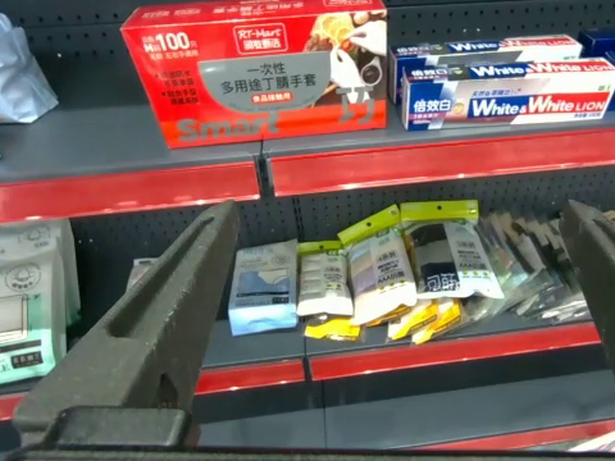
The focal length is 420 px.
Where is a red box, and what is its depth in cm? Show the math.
Pixel: (262, 69)
Opposite edges: (140, 78), (385, 61)
Size in pixels = sqrt((385 - 140)^2 + (78 - 61)^2) = 246 px
Physical size ≈ 22.8 cm
Depth = focal length * physical size / size in pixels = 420 * 22.8 / 246 = 38.9 cm
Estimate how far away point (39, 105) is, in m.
0.489
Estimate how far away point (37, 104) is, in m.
0.487
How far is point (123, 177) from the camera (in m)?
0.416
